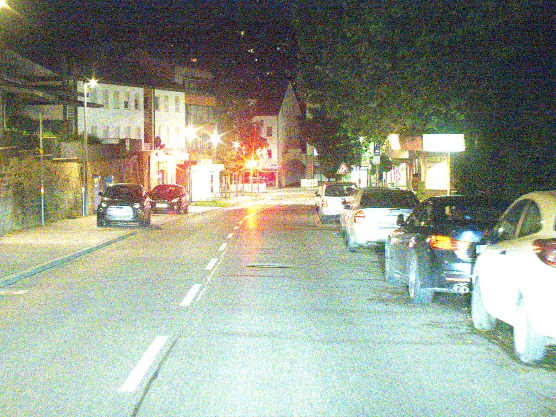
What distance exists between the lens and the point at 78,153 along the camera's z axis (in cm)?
5541

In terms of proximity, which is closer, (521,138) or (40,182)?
(521,138)

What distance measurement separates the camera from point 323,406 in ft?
27.2

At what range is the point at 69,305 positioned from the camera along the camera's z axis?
15.6 m

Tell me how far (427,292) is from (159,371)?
602 cm

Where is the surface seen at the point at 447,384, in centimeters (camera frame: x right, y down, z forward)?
(132, 137, 933)

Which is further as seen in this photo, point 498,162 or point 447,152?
point 447,152

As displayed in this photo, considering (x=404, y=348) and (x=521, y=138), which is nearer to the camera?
(x=404, y=348)

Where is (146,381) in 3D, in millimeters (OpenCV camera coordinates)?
(-1034, 1346, 9360)

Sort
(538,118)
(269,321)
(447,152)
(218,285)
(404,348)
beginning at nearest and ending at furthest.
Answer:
(404,348), (269,321), (218,285), (538,118), (447,152)

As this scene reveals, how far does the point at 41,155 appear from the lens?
135 ft

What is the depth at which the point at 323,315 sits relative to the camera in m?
14.0

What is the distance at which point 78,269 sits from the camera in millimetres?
22181

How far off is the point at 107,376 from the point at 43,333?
10.7ft

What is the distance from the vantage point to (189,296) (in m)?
16.5

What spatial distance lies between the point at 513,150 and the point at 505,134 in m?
0.52

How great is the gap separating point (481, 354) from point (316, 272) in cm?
1008

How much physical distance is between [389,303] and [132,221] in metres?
26.9

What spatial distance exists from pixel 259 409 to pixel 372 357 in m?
2.73

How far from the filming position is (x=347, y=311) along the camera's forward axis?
48.0 ft

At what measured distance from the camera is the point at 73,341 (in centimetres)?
1183

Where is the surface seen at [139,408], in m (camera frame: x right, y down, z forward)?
(-0.95, 1.36, 8.14)

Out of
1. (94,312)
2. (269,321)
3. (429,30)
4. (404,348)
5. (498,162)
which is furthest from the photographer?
(498,162)
